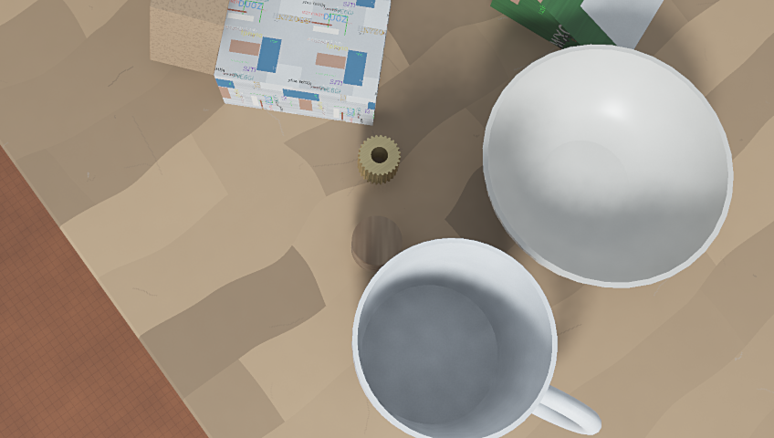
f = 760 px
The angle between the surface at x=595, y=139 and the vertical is 84°.
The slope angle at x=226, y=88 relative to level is 90°.
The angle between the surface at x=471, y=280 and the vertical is 4°.
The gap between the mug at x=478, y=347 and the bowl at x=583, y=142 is 1.0 inches.
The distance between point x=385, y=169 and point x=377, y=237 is 1.7 inches.
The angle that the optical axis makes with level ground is 76°.
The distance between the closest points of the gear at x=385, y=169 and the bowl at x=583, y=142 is 2.0 inches.
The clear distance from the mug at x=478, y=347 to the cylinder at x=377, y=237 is 0.5 inches.
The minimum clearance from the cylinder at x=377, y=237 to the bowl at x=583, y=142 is 2.1 inches.
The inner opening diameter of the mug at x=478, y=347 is 3.5 inches.
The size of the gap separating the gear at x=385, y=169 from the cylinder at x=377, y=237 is 1.0 inches.
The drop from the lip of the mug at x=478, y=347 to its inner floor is 4.0 inches.
